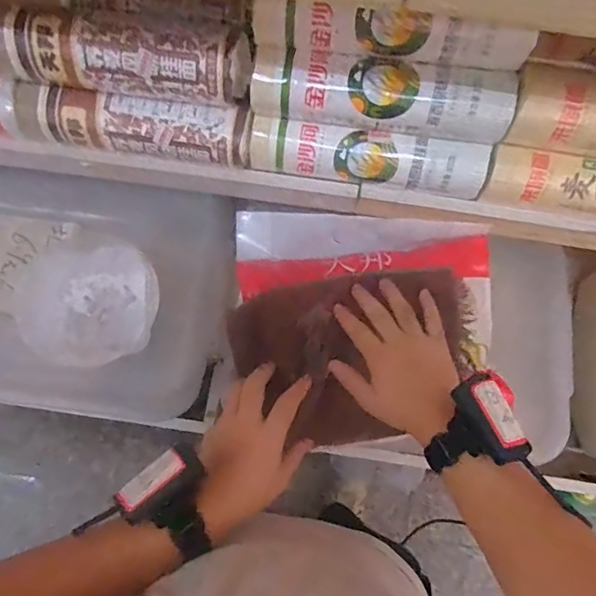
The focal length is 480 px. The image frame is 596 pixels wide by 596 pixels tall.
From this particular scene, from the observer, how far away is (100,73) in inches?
18.01

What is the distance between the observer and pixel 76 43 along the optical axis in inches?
17.57

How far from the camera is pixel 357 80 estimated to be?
446 mm

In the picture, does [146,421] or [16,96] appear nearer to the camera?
[16,96]

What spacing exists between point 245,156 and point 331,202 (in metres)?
0.106

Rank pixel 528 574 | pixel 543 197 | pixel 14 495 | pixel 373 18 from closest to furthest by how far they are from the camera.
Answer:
pixel 528 574, pixel 373 18, pixel 543 197, pixel 14 495

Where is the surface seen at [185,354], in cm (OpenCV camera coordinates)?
(-13.9, 7.1, 58.8)

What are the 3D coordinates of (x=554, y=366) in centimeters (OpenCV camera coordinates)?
(32.3, 8.7, 59.9)

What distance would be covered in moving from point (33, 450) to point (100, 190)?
96.0 centimetres

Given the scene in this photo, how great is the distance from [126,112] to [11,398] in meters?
0.331

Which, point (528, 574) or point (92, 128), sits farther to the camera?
point (92, 128)

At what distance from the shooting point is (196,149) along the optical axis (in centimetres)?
50.5

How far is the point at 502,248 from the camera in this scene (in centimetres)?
64.5

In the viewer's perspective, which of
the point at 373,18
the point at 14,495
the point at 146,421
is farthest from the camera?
the point at 14,495

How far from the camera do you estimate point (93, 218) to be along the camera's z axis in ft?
2.085

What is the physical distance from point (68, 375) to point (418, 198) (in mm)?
432

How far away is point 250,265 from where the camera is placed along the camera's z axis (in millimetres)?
575

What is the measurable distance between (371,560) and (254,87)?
466mm

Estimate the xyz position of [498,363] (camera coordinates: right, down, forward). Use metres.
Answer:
(0.261, 0.086, 0.620)

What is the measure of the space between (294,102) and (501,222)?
253 millimetres

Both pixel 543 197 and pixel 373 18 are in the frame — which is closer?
pixel 373 18

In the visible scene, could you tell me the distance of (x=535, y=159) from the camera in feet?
1.543

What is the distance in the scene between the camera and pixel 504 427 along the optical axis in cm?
36.9
